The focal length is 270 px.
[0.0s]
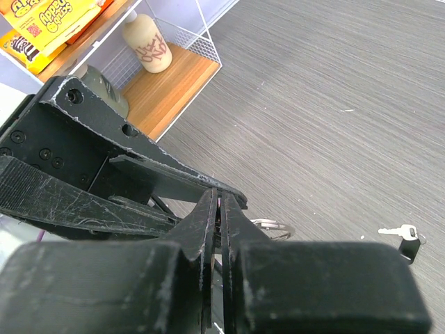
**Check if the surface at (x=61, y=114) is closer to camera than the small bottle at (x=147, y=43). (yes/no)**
yes

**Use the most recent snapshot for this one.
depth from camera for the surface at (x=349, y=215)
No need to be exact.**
about 0.44 metres

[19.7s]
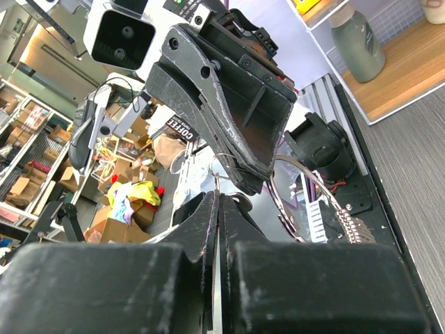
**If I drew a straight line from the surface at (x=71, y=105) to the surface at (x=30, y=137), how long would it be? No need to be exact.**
about 1.16 metres

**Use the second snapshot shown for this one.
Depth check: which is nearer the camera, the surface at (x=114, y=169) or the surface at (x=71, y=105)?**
the surface at (x=114, y=169)

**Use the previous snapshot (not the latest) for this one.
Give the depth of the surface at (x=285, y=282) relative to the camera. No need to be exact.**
about 0.03 metres

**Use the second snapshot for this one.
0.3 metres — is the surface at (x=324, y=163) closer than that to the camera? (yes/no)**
no

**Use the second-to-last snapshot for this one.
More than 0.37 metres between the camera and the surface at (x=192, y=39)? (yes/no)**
yes

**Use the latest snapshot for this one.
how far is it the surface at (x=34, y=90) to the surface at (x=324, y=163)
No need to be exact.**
about 4.78 metres

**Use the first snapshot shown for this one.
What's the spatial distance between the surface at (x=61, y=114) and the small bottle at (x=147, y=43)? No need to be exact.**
about 0.53 metres

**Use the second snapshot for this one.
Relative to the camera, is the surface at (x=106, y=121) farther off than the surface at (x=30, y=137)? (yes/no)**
no

